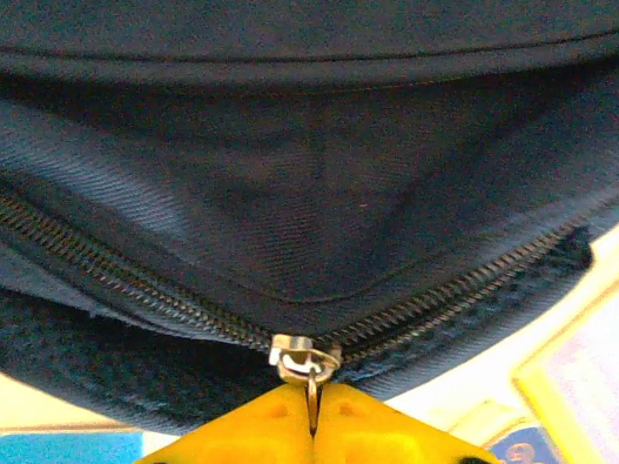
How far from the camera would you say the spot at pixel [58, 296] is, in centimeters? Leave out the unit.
10.5
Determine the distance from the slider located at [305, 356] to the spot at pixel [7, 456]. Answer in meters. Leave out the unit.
0.116
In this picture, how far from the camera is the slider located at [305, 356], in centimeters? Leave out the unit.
9.8
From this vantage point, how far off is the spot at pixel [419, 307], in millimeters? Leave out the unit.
105
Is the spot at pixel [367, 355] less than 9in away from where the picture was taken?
Yes
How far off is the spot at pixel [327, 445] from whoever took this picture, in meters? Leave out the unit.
0.067
